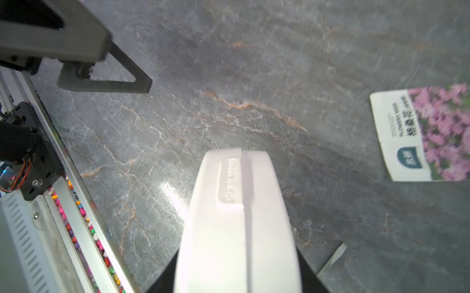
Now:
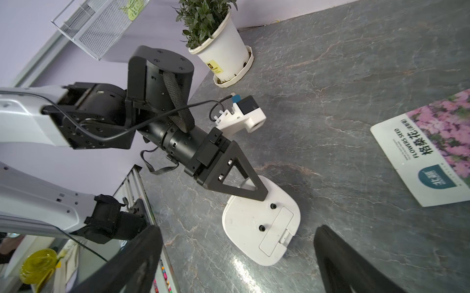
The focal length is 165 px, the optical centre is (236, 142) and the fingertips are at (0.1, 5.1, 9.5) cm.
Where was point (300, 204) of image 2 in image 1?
[279, 157]
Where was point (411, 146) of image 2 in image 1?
[401, 124]
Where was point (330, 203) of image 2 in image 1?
[311, 162]
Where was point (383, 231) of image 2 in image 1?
[352, 195]
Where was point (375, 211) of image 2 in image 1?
[350, 177]
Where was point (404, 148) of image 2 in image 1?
[395, 124]
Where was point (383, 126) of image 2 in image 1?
[383, 97]
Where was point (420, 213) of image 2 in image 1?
[386, 184]
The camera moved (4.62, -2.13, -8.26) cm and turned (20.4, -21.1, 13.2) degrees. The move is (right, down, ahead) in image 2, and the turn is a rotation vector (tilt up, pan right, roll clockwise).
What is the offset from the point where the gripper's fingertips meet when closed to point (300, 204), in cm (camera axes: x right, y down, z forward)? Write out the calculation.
Match in image 1: (279, 157)
Lens distortion: small
Corrected for the turn = (279, 157) rotated by (-20.4, 21.1, -13.2) degrees = (375, 209)
Disparity in x = 375 - 300 = 75 px
Pixels from centre = 375 - 236 = 139 px
Depth = (focal length * move right - pixels from centre * move ahead) / disparity = (165 * 4.62 - 139 * (-8.26)) / 75 = (762.3 - (-1148.14)) / 75 = 1910.44 / 75 = 25.5 cm
Right of the camera ≈ 10.0 cm
Down from the camera ≈ 9.1 cm
Offset = (right, down, depth) - fingertips = (10.0, 9.1, 25.5) - (0.1, 5.1, 9.5) = (9.9, 4.0, 16.0) cm
Between the fingers? no
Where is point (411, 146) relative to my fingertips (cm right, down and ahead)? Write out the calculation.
Match in image 1: (401, 124)
Lens distortion: small
Corrected for the turn = (401, 124) rotated by (-20.4, 21.1, -13.2) degrees = (586, 119)
Disparity in x = 586 - 411 = 175 px
Pixels from centre = 586 - 236 = 350 px
Depth = (focal length * move right - pixels from centre * move ahead) / disparity = (165 * 4.62 - 350 * (-8.26)) / 175 = (762.3 - (-2891)) / 175 = 3653.3 / 175 = 20.9 cm
Right of the camera = (x - centre x) * depth / focal length = (411 - 236) * 20.9 / 165 = 22.2 cm
Down from the camera = (y - centre y) * depth / focal length = (146 - 142) * 20.9 / 165 = 0.5 cm
Offset = (right, down, depth) - fingertips = (22.2, 0.5, 20.9) - (0.1, 5.1, 9.5) = (22.1, -4.6, 11.4) cm
Between the fingers? no
